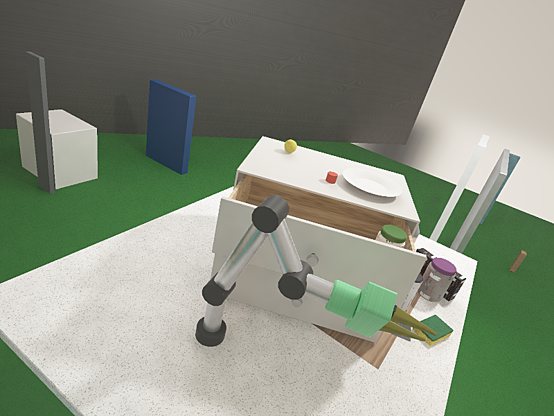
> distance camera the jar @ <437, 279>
113.9 cm
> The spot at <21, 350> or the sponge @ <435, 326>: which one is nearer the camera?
the spot at <21, 350>
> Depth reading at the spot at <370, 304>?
61.8 cm
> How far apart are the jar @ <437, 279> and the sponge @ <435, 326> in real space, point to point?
15.3 cm
